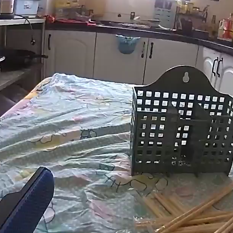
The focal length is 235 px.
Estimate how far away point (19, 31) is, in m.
1.626
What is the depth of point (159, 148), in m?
0.346
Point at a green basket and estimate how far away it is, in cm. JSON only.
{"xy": [186, 126], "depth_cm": 35.2}
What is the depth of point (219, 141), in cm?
35.6
